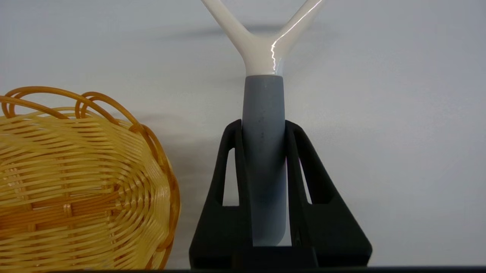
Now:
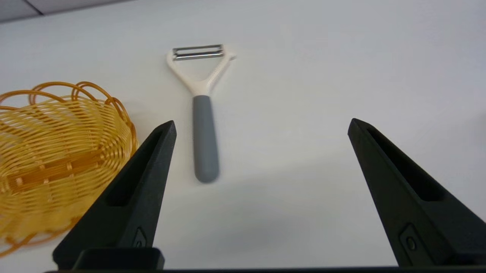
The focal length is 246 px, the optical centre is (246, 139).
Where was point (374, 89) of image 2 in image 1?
out of view
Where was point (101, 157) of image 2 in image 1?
[117, 204]
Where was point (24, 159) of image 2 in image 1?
[2, 192]
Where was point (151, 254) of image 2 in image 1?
on the gripper
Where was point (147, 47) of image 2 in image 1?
[201, 30]
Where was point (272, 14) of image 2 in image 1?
out of view
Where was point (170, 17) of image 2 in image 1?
out of view
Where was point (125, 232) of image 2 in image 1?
on the gripper
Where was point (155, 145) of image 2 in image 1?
on the gripper
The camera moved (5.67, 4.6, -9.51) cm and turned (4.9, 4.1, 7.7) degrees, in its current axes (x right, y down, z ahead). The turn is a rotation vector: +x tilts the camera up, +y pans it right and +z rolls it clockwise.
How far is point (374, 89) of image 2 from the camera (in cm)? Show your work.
Match in image 1: out of view, so can't triangulate
Depth ≈ 27.6 cm
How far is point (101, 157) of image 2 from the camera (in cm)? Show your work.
Match in image 1: (117, 204)
Lens distortion: small
Without the rotation = (117, 204) rotated by (-4.9, -4.1, -7.7) degrees = (101, 250)
Parallax in y = 250 - 157 = 93 px
Pixels from centre = 250 - 139 = 111 px
Depth = (focal length * move down - pixels from centre * move ahead) / parallax = (246 * 4.6 - 111 * (-9.51)) / 93 = (1131.6 - (-1055.61)) / 93 = 2187.21 / 93 = 23.5 cm
